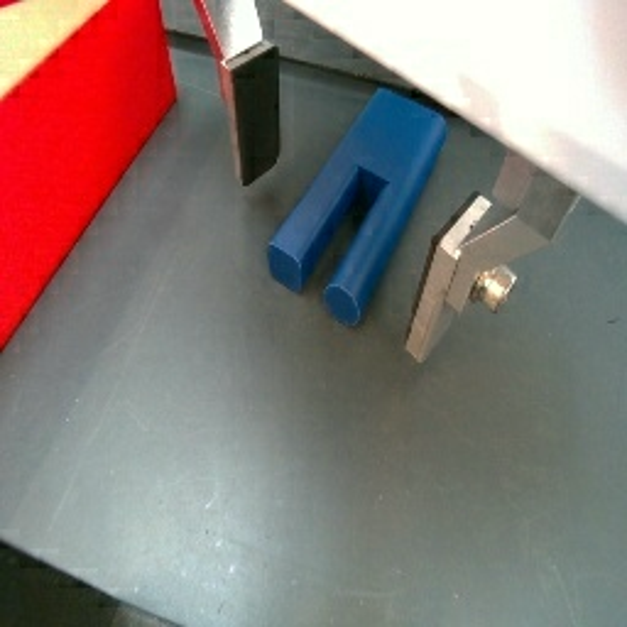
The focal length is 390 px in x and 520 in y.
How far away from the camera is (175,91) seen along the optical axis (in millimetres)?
207

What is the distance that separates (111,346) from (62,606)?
7.5 centimetres

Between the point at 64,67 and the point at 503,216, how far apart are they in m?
0.152

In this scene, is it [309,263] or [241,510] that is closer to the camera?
[241,510]

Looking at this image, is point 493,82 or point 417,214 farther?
point 417,214

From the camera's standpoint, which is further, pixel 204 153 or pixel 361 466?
pixel 204 153

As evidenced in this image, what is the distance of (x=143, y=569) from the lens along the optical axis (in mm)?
106

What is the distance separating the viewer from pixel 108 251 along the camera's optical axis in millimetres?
158

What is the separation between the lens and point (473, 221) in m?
0.107

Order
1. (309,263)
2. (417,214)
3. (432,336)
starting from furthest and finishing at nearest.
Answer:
1. (417,214)
2. (309,263)
3. (432,336)

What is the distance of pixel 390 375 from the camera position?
0.137 m

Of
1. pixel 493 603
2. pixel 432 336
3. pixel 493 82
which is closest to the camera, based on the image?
pixel 493 82

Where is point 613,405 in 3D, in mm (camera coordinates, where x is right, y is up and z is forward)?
(109, -24, 134)

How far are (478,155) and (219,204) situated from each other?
133 mm

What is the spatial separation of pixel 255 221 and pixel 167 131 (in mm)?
69

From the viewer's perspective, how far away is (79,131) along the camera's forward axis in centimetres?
15.0

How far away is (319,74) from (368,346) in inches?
5.47

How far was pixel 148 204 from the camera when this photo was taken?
171mm

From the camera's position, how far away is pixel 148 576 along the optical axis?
0.105 meters

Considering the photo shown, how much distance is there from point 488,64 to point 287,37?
0.176 metres

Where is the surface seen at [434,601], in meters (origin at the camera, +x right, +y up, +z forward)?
(0.035, -0.059, 0.105)

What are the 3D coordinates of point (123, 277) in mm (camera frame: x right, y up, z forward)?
(-73, 11, 152)

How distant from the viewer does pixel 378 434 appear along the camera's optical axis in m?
0.126
